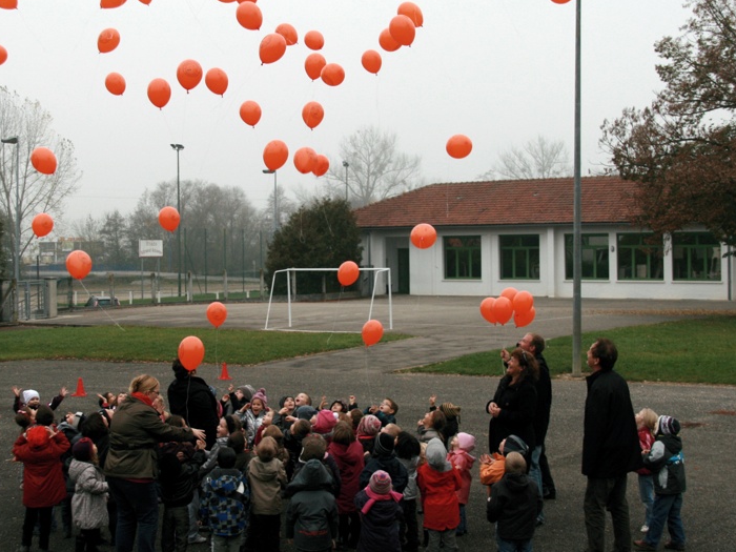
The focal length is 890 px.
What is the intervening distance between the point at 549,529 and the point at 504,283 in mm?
39723

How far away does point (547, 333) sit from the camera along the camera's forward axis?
25.2m

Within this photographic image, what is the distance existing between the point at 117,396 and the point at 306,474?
345cm

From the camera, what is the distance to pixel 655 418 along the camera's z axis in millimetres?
7479

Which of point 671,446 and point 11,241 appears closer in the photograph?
point 671,446

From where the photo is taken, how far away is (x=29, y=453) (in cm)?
704

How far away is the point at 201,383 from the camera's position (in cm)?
831

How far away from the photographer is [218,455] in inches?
265

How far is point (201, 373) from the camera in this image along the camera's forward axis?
18288 mm

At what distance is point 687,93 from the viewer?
29000 millimetres

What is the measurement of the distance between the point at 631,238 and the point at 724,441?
34.1 m

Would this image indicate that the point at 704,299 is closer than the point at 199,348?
No

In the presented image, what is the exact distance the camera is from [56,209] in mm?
51818

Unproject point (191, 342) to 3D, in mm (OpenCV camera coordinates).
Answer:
(-1814, 682, 9169)

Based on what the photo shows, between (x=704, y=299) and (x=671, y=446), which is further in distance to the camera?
(x=704, y=299)

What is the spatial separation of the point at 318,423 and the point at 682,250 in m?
37.9

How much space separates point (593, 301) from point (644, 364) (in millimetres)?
25156

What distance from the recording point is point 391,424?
22.6ft

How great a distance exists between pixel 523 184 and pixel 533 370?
1708 inches

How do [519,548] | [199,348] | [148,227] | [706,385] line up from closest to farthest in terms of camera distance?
1. [519,548]
2. [199,348]
3. [706,385]
4. [148,227]

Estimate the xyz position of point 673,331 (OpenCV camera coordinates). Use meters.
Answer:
(8.39, 1.52, 25.04)

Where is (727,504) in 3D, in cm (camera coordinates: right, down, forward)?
(323, 205, 828)

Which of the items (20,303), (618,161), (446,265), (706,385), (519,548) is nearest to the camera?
(519,548)
